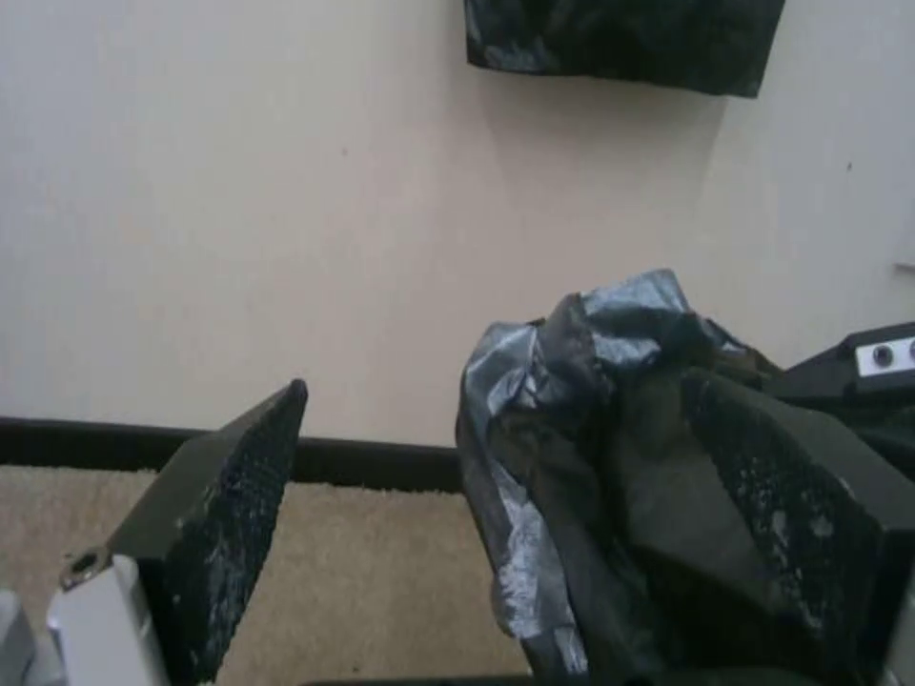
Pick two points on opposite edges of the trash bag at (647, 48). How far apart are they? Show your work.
Physical size ≈ 27.7 cm
Edge pixels: (467, 48), (769, 48)
Size in the image = 769 − 467 = 302 px
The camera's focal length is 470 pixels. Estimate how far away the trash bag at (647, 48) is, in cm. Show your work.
Depth = focal length × physical size / size in the image = 470 × 27.7 / 302 = 43.1 cm
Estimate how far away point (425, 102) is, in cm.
45.6
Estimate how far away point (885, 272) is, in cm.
55.3
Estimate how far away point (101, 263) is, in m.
0.490
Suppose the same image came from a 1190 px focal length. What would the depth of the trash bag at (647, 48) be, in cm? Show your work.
Depth = focal length × physical size / size in the image = 1190 × 27.7 / 302 = 109.1 cm
